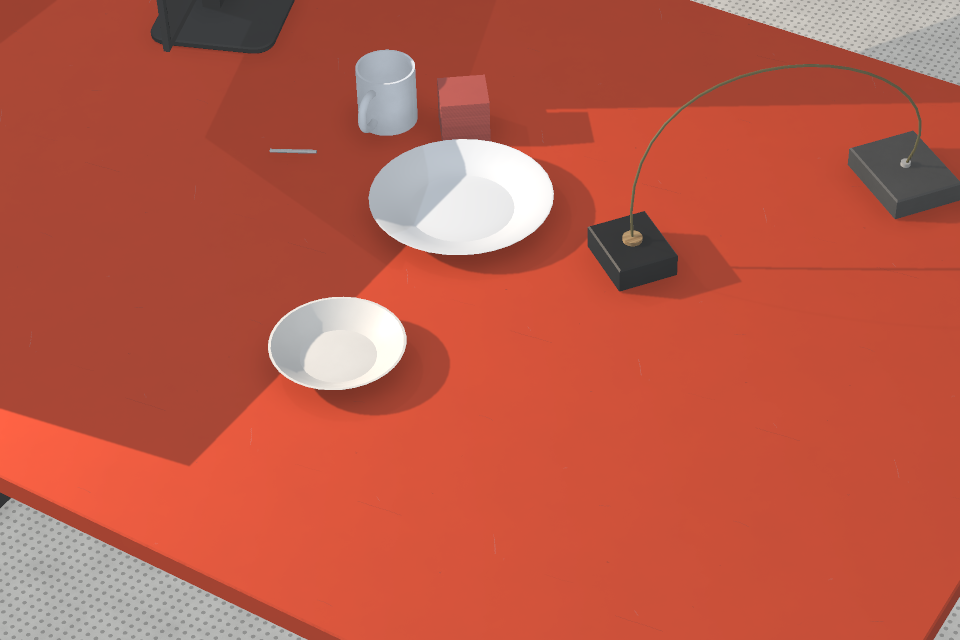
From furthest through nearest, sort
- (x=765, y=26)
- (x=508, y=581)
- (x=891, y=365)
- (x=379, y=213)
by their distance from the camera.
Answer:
1. (x=765, y=26)
2. (x=379, y=213)
3. (x=891, y=365)
4. (x=508, y=581)

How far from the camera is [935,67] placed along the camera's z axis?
14.988ft

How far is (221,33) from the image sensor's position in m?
3.074

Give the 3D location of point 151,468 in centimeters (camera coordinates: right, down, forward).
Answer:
(-35.3, 15.9, 248.6)

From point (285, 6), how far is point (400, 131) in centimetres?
31.8

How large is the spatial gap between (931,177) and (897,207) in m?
0.065

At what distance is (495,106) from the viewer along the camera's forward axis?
2.956 m

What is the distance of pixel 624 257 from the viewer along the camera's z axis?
2678 mm

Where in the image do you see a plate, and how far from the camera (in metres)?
(461, 197), 2.813 metres

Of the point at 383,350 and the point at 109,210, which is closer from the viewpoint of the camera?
the point at 383,350

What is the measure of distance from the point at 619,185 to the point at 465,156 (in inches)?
7.64

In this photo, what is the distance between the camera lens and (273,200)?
9.264 ft

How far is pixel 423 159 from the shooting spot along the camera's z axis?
9.354 ft

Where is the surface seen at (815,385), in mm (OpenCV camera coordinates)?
(371, 72, 2558)

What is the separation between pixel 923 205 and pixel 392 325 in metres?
0.664

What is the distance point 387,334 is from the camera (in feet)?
8.585

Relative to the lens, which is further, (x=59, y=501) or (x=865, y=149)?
(x=865, y=149)

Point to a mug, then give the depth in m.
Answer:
[386, 92], 2.871 m

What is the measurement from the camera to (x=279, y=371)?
100.75 inches
